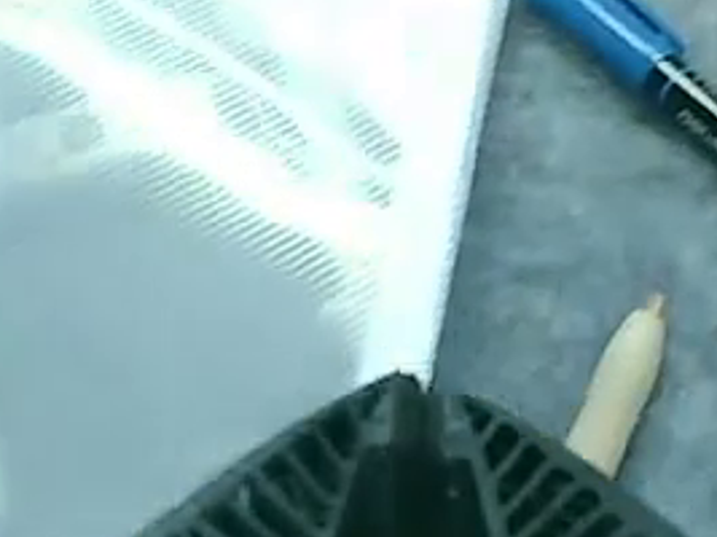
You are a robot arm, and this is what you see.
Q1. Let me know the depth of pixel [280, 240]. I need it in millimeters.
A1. Pixel [280, 240] lies at roughly 258mm from the camera.

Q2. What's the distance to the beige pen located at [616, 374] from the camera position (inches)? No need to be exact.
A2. Along the camera's viewing axis, the beige pen located at [616, 374] is 9in out.

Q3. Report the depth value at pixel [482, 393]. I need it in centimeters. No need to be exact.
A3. The distance between the lens and pixel [482, 393] is 24cm.

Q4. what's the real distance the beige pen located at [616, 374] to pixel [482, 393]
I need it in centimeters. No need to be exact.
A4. The Euclidean distance from the beige pen located at [616, 374] to pixel [482, 393] measures 3cm.

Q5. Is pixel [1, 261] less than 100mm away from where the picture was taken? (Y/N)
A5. N

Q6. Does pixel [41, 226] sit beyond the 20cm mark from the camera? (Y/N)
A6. Y

